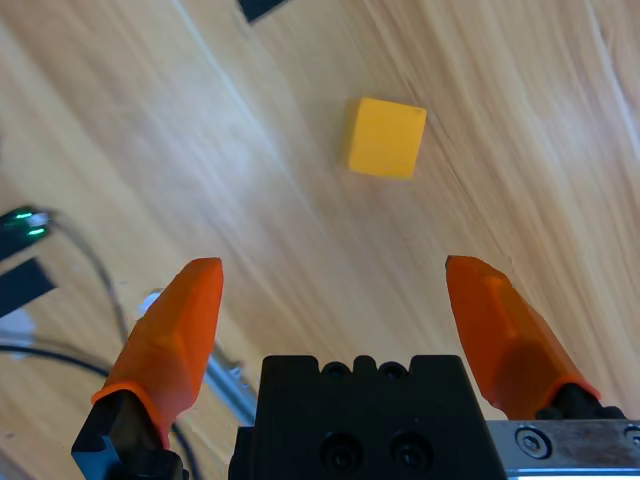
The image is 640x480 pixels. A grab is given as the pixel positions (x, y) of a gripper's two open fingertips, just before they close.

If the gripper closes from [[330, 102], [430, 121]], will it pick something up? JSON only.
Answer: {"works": true}

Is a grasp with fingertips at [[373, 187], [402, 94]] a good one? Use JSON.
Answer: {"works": true}

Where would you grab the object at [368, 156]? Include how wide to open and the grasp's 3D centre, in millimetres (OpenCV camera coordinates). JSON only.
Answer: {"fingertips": [[328, 129], [420, 148]], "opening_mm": 61, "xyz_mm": [36, -70, 250]}

